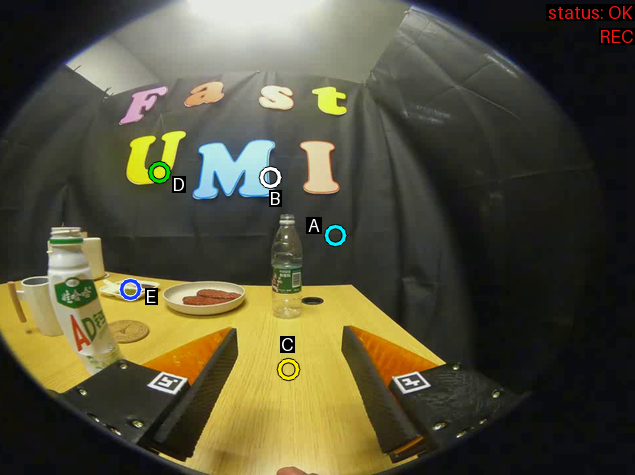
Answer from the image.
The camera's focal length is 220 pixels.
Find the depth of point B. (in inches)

Approximately 33 inches.

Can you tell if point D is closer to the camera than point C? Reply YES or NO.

NO.

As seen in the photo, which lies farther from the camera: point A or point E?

Farther: point A

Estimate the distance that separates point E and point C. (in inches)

The distance is about 20 inches.

